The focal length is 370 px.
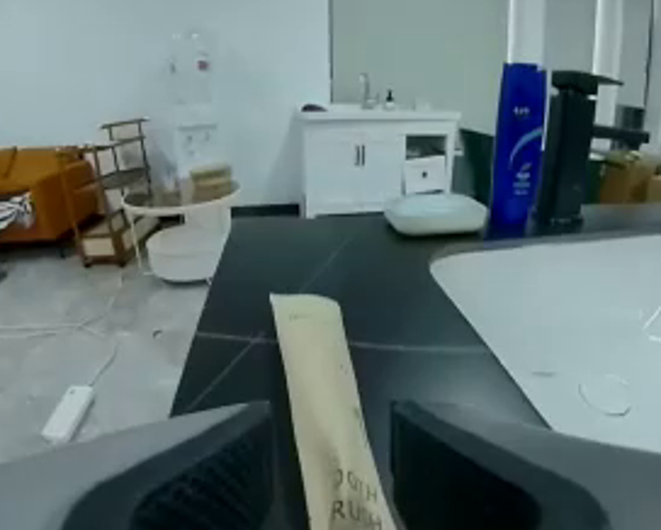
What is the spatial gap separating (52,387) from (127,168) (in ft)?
6.072

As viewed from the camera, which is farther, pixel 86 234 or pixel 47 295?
pixel 86 234

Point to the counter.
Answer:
[258, 278]

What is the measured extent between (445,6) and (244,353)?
3.183 metres

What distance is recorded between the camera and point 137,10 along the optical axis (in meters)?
2.075

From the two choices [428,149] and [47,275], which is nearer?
[47,275]

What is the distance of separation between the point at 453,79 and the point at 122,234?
2.749 m

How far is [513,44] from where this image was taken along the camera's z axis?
261.2cm

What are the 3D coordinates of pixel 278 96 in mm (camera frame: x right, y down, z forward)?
(-390, -1249, 2515)

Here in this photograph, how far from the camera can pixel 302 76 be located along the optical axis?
2.475 m

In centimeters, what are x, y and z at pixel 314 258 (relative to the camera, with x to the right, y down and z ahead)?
(-1.6, -0.6, 35.8)

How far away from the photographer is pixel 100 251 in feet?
6.692

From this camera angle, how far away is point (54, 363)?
1.327 metres

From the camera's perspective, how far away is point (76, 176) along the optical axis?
219.6 cm

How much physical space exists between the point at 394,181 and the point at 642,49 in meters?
3.335

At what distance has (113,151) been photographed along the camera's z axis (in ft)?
7.856

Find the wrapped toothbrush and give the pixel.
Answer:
[312, 363]

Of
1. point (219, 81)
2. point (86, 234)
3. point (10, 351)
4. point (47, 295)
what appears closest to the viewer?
point (10, 351)

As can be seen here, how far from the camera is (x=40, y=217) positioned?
77.77 inches
